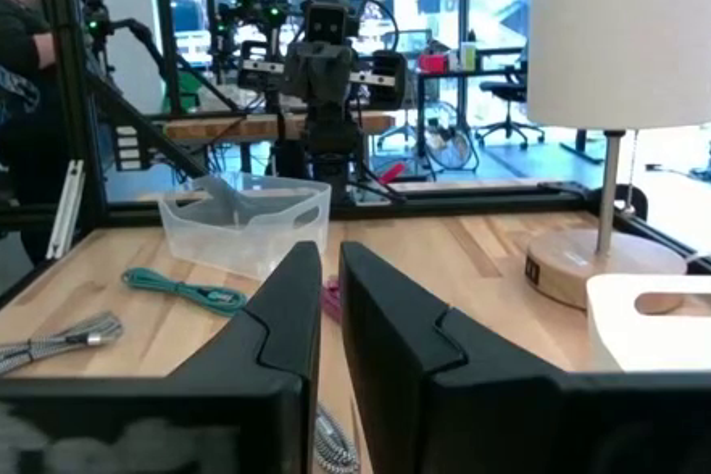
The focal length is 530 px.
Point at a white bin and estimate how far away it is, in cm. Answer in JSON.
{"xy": [268, 223], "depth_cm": 57.7}
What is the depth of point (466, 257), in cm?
61.9
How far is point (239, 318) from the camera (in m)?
0.072
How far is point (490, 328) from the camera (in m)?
0.472
